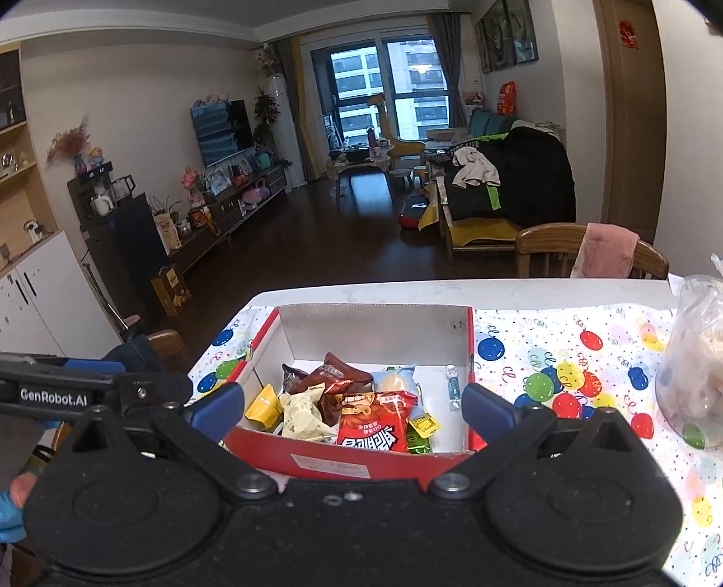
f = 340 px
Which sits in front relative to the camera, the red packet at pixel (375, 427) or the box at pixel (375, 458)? box
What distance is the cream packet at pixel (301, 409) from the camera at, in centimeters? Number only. 36.5
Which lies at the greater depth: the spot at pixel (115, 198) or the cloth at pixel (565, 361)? spot at pixel (115, 198)
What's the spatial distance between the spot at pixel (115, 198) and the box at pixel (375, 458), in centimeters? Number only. 250.8
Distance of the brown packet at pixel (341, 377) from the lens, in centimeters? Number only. 42.7
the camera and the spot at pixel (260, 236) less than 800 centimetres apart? Yep
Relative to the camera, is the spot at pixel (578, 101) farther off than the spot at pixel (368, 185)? Nope
